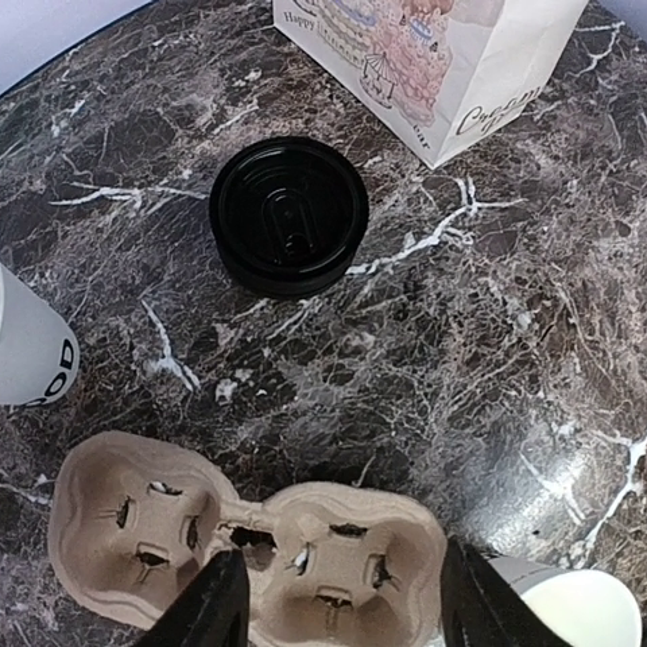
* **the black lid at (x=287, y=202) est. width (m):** 0.087
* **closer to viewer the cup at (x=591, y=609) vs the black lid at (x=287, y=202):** cup
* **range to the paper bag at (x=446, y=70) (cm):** 24.4
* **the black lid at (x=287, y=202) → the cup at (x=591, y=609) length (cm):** 26.2
